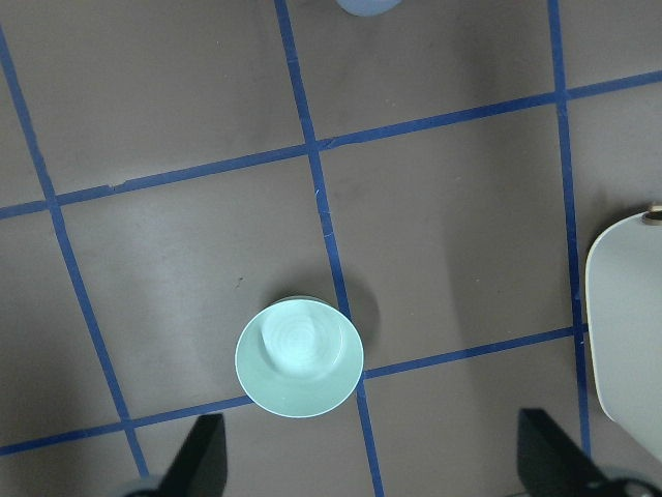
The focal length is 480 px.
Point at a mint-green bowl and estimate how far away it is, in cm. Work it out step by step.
Position in the image: (300, 349)
Edge pixels: (256, 316), (341, 401)
Size in the image = √((341 − 256)² + (401 − 316)²) = 120 px
Physical size ≈ 11.5 cm
Depth = focal length × physical size / size in the image = 480 × 11.5 / 120 = 46.0 cm
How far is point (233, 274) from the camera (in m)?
0.466
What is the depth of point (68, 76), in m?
0.415
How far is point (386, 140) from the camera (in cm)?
44.4
